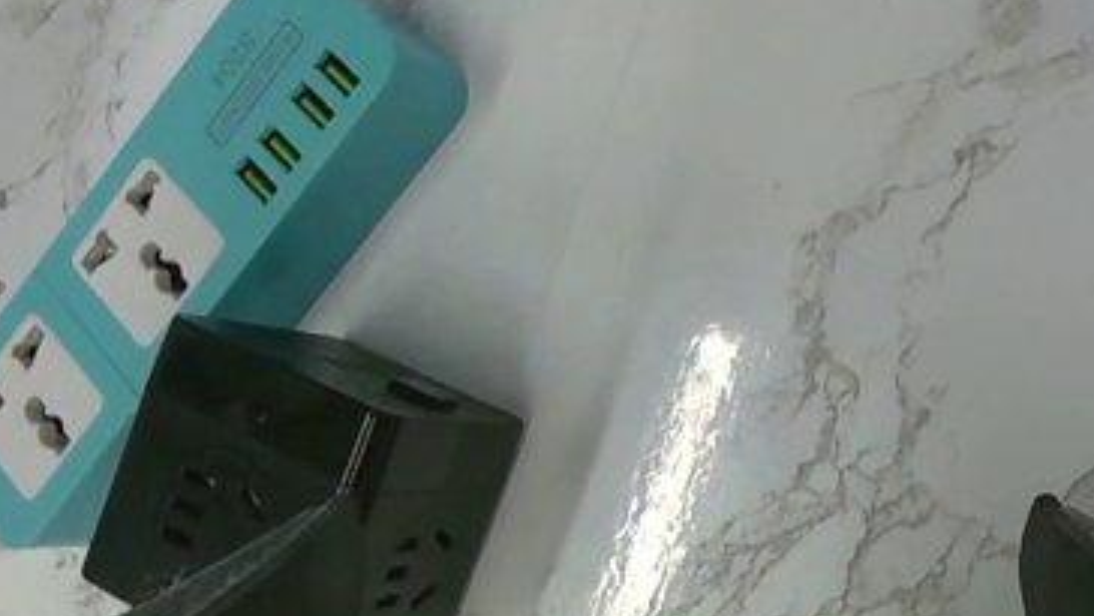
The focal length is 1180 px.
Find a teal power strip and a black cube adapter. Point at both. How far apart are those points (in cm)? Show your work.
Teal power strip: at (305, 112), depth ≈ 26.4 cm
Black cube adapter: at (259, 422), depth ≈ 22.8 cm
Offset across the image ≈ 6.8 cm
Depth offset = 26.4 − 22.8 = 3.6 cm
Total distance = √(offset across the image² + depth offset²) = √(6.8² + 3.6²) = 7.7 cm
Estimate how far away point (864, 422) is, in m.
0.250
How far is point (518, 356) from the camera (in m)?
0.277
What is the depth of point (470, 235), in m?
0.283
